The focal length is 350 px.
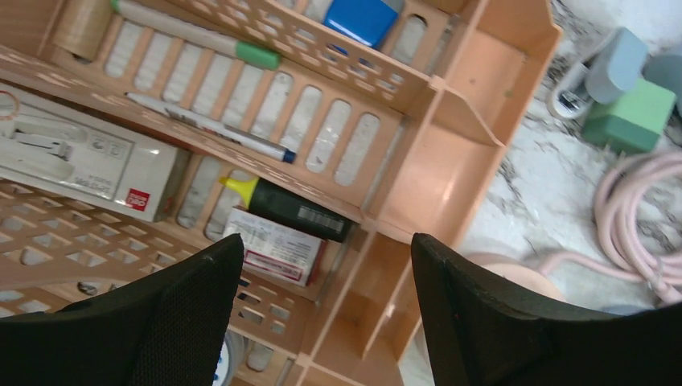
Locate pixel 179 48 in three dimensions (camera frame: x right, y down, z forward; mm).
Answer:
(-122, -110, 256)

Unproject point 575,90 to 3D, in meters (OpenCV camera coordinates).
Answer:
(0.168, -0.078, 0.251)

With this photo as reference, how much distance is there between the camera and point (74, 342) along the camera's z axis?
54 millimetres

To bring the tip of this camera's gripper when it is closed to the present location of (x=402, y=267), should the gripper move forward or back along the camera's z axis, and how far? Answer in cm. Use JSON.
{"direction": "forward", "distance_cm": 6.3}

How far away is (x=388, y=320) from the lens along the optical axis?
25.7cm

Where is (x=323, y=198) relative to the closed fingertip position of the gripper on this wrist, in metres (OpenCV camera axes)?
(-0.005, -0.018, 0.057)

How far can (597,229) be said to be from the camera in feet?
0.85

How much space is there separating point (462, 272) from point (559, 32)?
0.20 m

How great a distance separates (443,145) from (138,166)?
0.20 meters

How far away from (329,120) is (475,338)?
208mm

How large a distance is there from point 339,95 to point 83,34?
0.18 m

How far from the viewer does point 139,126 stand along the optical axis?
0.735ft

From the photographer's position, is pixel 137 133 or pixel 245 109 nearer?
pixel 137 133

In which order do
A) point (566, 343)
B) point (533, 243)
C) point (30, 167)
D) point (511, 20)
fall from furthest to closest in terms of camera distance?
point (533, 243)
point (511, 20)
point (30, 167)
point (566, 343)

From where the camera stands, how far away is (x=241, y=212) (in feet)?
0.81

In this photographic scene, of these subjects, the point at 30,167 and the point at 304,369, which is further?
the point at 30,167

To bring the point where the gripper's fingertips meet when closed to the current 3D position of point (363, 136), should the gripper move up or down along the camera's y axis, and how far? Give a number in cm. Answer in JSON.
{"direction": "up", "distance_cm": 6.4}

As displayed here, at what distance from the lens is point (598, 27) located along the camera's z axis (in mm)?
261

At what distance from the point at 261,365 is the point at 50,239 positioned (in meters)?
0.17

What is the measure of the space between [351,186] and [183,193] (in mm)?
126

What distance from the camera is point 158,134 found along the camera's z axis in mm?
232

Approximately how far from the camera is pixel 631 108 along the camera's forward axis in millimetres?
238

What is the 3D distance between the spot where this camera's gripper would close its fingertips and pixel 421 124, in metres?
0.08

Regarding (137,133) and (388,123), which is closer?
(137,133)

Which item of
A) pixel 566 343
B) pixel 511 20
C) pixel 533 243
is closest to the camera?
pixel 566 343

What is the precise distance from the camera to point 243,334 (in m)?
0.18

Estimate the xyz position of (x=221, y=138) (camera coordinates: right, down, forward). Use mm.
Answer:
(-90, -43, 255)
